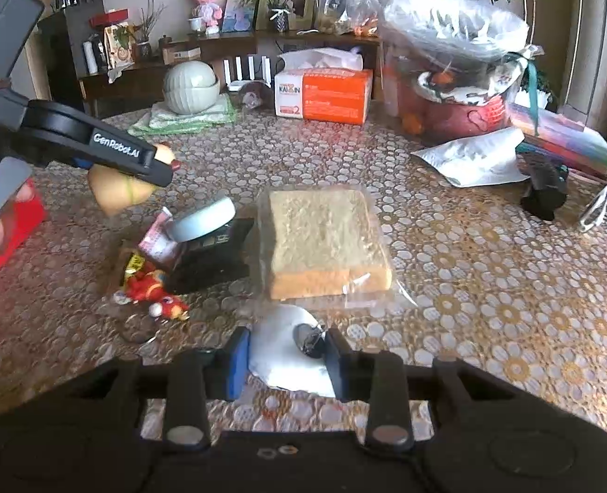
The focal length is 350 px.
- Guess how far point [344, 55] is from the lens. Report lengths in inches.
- Point [344, 55] lies at roughly 17.1 in from the camera.
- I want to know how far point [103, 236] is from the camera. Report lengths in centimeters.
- The range from the camera to point [103, 236] is 28.3 cm.
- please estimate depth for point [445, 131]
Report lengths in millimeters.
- The range from the camera to point [445, 131] is 406 mm.
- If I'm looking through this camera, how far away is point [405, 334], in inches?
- Relative to the camera, point [405, 334] sits at a depth of 8.1 in.
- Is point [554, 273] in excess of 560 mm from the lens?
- no
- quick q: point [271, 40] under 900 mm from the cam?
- no
